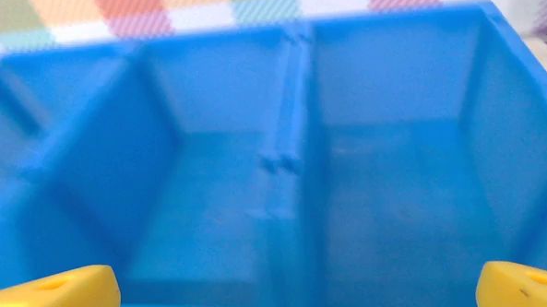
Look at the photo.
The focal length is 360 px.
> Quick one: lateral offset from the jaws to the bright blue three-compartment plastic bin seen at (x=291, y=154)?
0.002 m to the left
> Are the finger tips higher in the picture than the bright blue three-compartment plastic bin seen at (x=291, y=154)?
no
